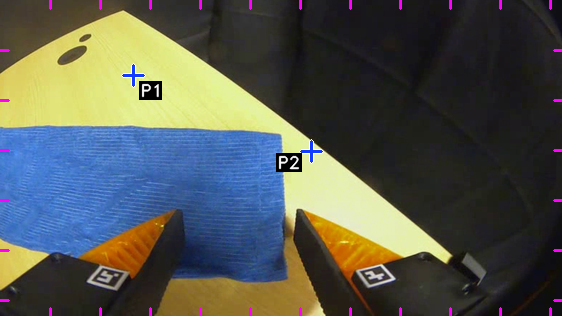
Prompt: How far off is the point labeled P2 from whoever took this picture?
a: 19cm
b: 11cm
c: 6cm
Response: a

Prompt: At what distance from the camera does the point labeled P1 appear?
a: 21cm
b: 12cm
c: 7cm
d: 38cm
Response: a

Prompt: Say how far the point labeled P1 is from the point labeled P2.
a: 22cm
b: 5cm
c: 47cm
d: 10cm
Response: a

